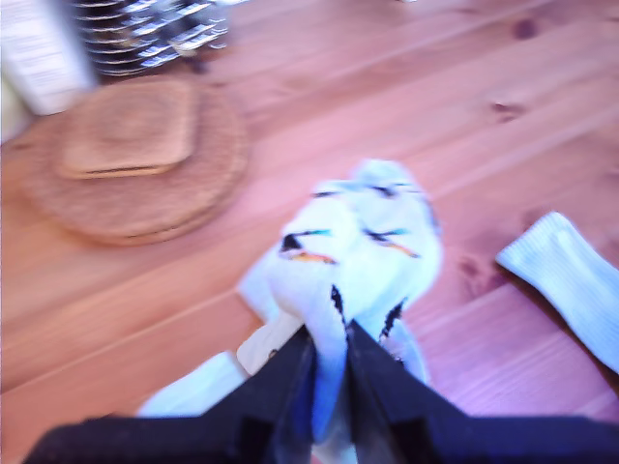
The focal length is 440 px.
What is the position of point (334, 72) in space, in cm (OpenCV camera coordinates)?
(1.4, -12.4, 33.1)

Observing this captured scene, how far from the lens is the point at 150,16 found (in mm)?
318

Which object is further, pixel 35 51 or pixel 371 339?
pixel 35 51

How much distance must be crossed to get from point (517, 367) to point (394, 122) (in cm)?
17.7

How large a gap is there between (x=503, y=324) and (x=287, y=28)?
0.274m

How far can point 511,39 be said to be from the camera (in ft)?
1.140

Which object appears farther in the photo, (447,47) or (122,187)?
(447,47)

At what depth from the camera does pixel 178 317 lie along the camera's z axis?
0.245m

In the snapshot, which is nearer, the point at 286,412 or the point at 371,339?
the point at 286,412

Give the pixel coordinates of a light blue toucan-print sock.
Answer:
(360, 244)

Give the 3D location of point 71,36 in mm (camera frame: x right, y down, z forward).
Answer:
(-161, -132, 289)

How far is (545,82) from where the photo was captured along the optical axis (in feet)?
1.069

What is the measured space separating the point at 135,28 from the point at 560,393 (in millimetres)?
352

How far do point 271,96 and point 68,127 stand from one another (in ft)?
0.443

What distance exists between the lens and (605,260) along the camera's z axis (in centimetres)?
25.7

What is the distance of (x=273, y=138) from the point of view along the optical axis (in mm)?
303

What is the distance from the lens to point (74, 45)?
29.2 cm

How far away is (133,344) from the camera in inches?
9.37
